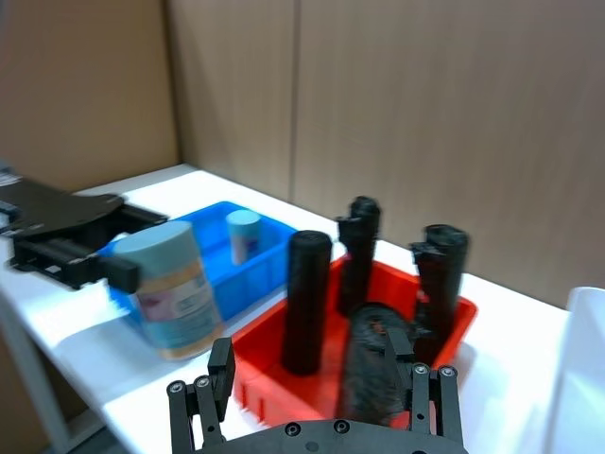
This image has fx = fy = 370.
### what is distance of the spot at 38,130 to the camera
729 mm.

### From the camera's point of view, is the spot at 233,22 or the spot at 51,244 farther away?
The spot at 233,22.

### distance from the spot at 332,200 to the spot at 233,22?
404 mm.

### What distance separates the spot at 260,321 from the camera?
382 mm.

### What's the distance from my viewpoint to the spot at 332,200?
743 mm.

